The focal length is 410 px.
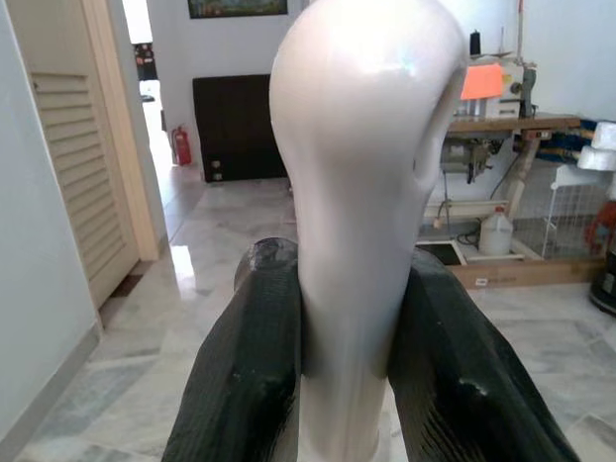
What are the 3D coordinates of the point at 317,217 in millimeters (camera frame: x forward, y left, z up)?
(67, -2, 2)

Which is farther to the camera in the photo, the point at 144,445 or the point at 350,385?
the point at 144,445

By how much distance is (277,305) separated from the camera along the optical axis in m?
0.065

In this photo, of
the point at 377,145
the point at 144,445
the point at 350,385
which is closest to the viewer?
the point at 377,145

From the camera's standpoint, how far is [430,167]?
66 millimetres

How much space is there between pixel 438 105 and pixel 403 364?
46 mm

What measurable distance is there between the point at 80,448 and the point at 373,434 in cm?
123.6

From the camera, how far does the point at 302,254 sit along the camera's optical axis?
0.076 m

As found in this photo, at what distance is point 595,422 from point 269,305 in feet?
4.342

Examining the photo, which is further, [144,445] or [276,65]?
[144,445]

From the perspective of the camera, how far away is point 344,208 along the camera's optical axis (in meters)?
0.062

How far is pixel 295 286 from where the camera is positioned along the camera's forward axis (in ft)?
0.235

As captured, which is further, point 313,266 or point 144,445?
point 144,445

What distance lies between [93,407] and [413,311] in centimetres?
137.3

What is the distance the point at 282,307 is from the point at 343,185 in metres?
0.022

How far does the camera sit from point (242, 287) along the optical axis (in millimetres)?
78

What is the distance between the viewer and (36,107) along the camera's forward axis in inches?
47.09

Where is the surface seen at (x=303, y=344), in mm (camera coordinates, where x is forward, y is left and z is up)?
(78, 1, -22)

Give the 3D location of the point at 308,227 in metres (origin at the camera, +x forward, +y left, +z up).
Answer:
(0.070, 0.000, 0.001)

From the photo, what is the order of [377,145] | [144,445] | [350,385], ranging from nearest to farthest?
[377,145] < [350,385] < [144,445]

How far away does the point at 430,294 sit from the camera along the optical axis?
70 millimetres

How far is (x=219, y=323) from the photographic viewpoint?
0.071 metres
